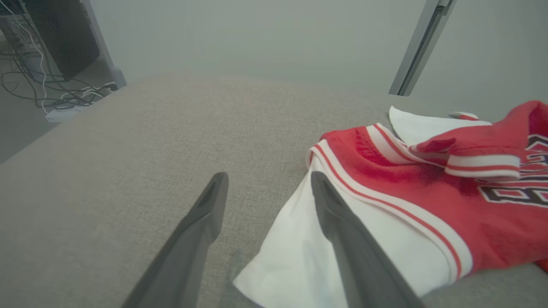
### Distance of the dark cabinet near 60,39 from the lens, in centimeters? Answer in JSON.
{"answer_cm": 105.2}

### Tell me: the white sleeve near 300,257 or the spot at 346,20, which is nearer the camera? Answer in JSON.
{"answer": "white sleeve near 300,257"}

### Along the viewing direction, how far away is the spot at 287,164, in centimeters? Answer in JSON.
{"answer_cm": 20.8}

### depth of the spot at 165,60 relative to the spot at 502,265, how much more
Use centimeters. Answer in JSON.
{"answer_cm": 57.3}

